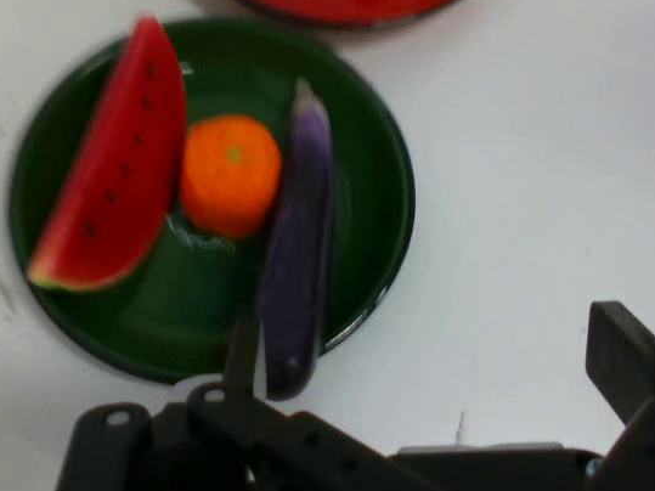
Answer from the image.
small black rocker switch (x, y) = no small black rocker switch visible
